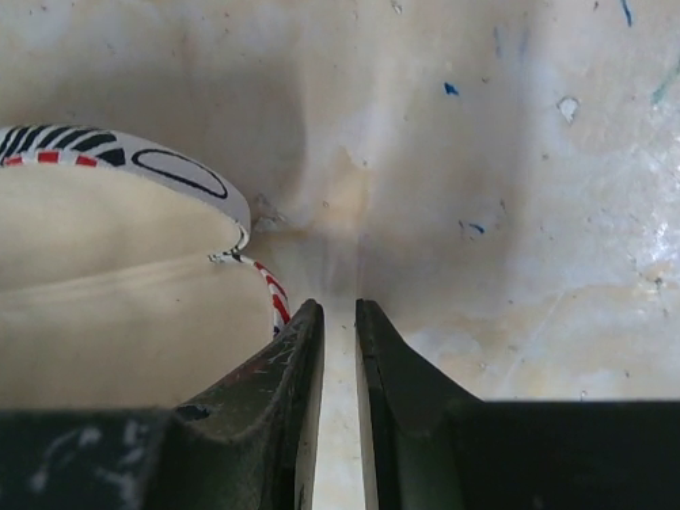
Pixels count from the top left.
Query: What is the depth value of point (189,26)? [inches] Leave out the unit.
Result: 5.3
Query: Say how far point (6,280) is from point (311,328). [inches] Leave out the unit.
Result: 5.0
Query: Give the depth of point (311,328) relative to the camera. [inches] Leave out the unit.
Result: 4.8
